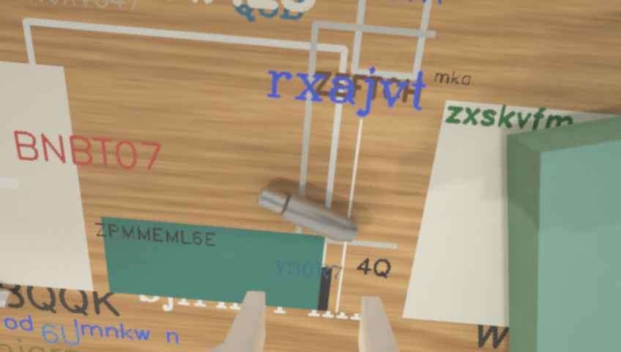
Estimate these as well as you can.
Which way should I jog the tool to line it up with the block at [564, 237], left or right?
The block at [564, 237]? right.

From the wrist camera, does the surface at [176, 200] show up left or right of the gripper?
Left.

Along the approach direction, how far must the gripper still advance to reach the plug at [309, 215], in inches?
It's 2.2 inches.

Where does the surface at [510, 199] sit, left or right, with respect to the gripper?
Right for the surface at [510, 199].

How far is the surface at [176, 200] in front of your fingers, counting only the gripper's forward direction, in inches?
Still 2.7 inches.

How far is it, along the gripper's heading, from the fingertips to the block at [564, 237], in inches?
1.5 inches along the approach axis.

